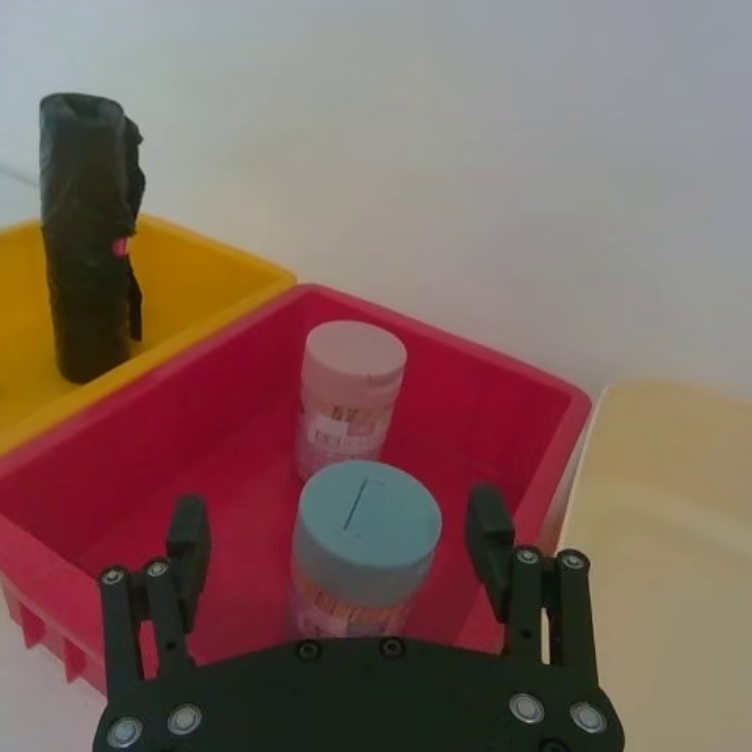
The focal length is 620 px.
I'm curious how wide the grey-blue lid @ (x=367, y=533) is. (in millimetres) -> 46 millimetres
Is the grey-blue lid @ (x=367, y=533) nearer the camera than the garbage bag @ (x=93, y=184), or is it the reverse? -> the grey-blue lid
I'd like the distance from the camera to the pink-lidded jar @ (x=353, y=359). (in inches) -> 11.5 inches
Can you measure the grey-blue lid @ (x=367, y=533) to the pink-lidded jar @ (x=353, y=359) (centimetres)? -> 10.7 centimetres
